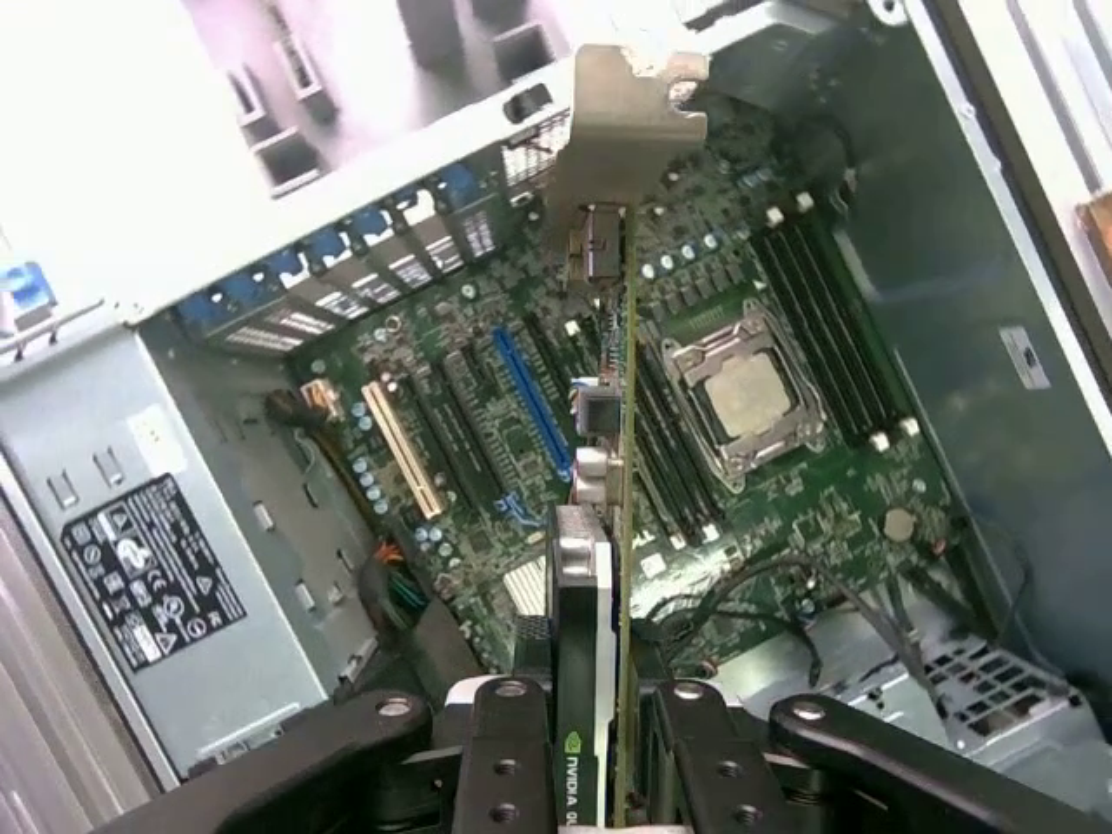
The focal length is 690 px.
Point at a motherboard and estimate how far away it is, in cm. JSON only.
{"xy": [782, 442], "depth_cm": 41.1}
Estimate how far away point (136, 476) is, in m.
0.262
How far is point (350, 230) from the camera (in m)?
0.297
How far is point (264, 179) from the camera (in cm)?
38.1
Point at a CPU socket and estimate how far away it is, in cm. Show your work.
Pixel: (751, 407)
Edges: (716, 332), (776, 456)
Apparent size = sqrt((776 - 716)^2 + (456 - 332)^2) = 138 px
Physical size ≈ 8.2 cm
Distance from the camera = focal length * physical size / apparent size = 690 * 8.2 / 138 = 41.0 cm
